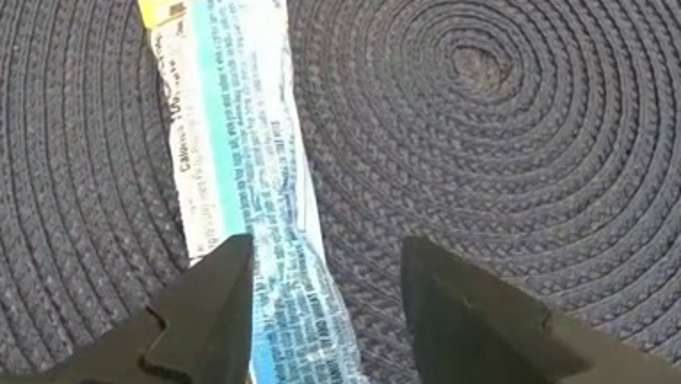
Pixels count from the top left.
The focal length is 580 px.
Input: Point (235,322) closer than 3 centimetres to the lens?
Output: Nope.
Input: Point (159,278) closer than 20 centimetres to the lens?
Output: Yep.
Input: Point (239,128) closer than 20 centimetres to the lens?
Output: Yep.
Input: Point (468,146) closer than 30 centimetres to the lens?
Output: Yep.
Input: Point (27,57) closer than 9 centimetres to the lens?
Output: Nope.
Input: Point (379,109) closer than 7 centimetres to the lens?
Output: Nope.
